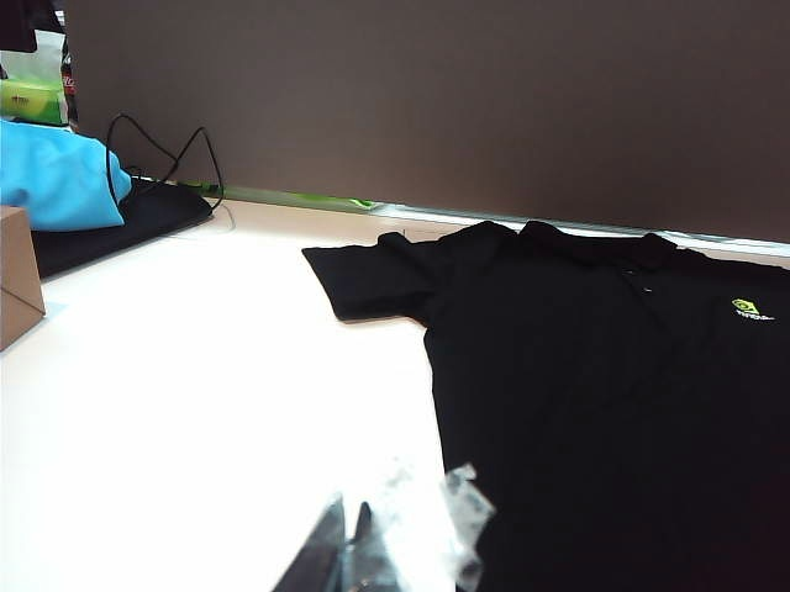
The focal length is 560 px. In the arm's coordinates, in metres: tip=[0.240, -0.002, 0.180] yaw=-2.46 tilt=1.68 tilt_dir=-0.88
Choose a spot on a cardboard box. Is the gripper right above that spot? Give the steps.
Cardboard box: pixel (20, 270)
Going straight down, the gripper lands: below the picture
Error right in the picture ~ -0.270 m
Error up in the picture ~ 0.317 m
Picture right, in the arm's axes = (cos(yaw), sin(yaw)) = (cos(-2.46), sin(-2.46)) = (-0.777, -0.630)
Picture up, in the arm's axes = (-sin(yaw), cos(yaw)) = (0.630, -0.777)
Move = error right * picture right + error up * picture up = -0.270 * (-0.777, -0.630) + 0.317 * (0.630, -0.777) = (0.410, -0.076) m
Target = tip + move = (0.240, -0.002) + (0.410, -0.076) = (0.650, -0.078) m
Length of the move = sqrt(0.410**2 + (-0.076)**2) = 0.417 m
Lined up (within 0.02 m)? 0.417 >= 0.02, so no
